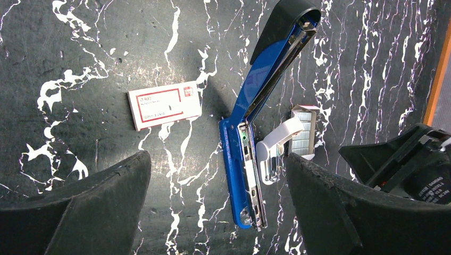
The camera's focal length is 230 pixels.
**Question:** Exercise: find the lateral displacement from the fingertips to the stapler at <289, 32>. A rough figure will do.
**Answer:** 5 centimetres right

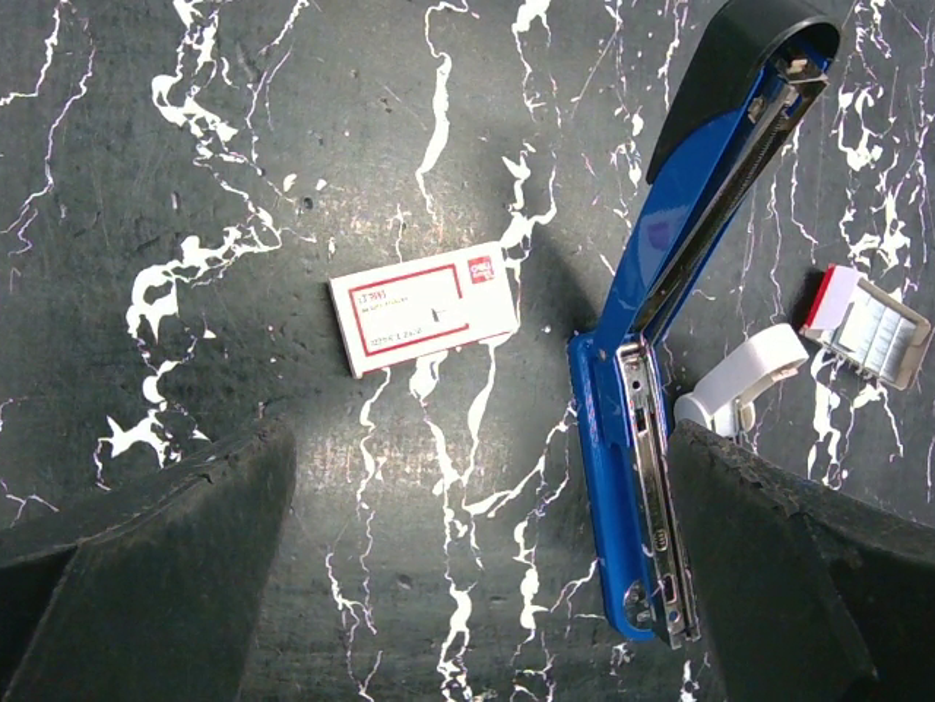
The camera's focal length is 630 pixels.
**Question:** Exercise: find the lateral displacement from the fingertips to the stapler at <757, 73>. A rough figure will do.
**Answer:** 7 centimetres right

